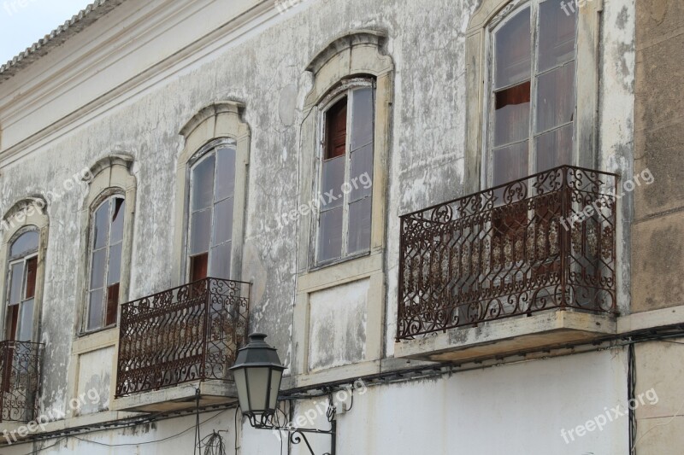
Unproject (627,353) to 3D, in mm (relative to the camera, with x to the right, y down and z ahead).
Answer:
(1863, 827, 9297)

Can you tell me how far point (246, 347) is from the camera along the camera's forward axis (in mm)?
11617

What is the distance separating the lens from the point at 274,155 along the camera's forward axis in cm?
1354

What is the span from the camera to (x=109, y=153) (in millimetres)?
16531

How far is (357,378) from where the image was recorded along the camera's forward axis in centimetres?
1174

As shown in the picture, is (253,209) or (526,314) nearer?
(526,314)

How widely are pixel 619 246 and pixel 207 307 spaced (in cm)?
478

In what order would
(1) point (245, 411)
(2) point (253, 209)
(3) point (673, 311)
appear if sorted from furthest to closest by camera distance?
(2) point (253, 209) → (1) point (245, 411) → (3) point (673, 311)

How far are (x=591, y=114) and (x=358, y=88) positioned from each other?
3.15 m

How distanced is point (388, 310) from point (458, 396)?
3.90 feet

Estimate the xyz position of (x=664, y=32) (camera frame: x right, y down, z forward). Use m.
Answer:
(2.15, -1.30, 9.46)

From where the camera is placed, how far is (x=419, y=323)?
10477 mm

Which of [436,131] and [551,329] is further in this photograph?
[436,131]

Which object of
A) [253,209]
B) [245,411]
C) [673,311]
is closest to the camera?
[673,311]

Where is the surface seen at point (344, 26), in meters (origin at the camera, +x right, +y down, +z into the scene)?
(0.03, -1.81, 12.85)

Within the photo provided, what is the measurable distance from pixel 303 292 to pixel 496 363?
2746 mm

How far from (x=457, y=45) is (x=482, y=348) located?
2671mm

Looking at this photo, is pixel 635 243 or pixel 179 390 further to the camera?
pixel 179 390

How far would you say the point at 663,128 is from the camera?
9.34m

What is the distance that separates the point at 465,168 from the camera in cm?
1096

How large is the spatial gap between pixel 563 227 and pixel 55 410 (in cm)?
900

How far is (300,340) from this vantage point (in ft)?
41.4

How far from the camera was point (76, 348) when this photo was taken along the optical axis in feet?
53.7
